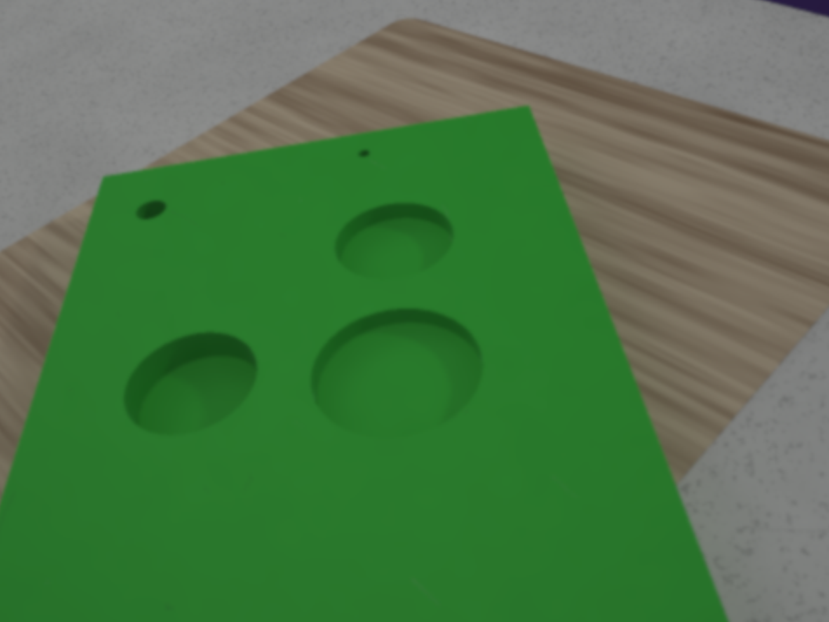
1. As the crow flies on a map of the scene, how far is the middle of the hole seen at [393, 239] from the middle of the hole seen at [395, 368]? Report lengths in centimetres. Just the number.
5.8
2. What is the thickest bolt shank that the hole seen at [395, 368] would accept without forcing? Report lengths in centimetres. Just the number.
4.9
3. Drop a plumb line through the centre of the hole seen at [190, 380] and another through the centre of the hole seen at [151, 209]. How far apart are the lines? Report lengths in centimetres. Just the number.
9.4
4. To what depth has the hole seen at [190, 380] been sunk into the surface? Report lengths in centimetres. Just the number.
1.1
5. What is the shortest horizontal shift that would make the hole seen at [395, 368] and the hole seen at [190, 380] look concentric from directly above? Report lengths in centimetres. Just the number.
6.0
